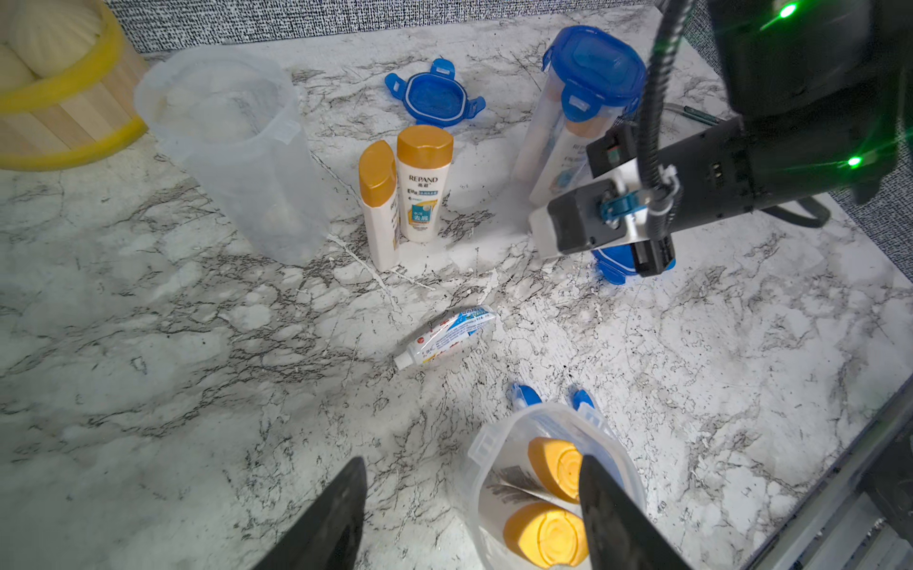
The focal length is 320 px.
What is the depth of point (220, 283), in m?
0.271
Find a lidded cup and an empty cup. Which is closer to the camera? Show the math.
Lidded cup: pixel (583, 99), depth ~ 25.6 cm
Empty cup: pixel (232, 147), depth ~ 17.9 cm
Depths: 17.9 < 25.6
Closer to the camera: empty cup
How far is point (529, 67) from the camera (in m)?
0.474
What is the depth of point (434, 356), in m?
0.280
